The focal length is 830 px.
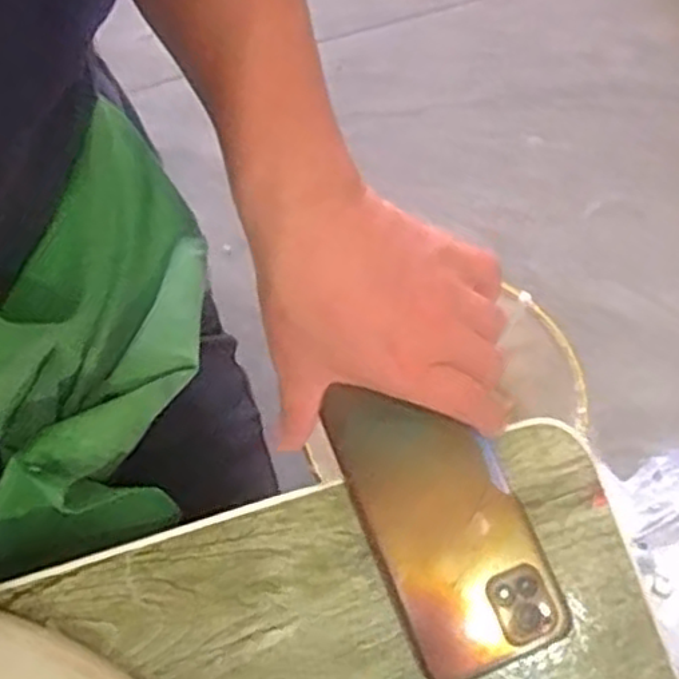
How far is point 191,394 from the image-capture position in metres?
0.543

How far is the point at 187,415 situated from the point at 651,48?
33.64 inches

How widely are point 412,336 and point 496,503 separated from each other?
4.17 inches

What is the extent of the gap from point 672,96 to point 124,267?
2.761 feet

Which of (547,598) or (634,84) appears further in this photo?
(634,84)

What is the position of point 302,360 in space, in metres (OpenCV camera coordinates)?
(-0.018, 0.010, 0.393)

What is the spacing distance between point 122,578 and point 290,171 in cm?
21.8

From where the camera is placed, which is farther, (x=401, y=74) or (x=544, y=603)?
(x=401, y=74)

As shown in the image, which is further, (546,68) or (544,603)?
(546,68)

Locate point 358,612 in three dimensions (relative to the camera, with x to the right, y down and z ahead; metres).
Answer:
(0.010, 0.136, 0.419)

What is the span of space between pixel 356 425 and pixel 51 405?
17.3cm

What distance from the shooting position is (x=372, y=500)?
0.423 meters

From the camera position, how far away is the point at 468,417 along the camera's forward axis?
1.331ft

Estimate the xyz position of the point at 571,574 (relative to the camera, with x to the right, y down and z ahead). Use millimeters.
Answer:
(117, 119, 427)

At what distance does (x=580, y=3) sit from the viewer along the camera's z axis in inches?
42.93

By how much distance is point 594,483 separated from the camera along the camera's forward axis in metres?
0.437

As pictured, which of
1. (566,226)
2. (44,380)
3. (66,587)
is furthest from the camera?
(566,226)

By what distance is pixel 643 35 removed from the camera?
1083 mm

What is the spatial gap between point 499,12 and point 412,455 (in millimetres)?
830

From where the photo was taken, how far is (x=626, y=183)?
3.381ft

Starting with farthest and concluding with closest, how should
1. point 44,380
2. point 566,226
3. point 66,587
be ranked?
point 566,226 > point 44,380 > point 66,587

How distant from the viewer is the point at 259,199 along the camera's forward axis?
36.5 centimetres

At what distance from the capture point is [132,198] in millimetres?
484
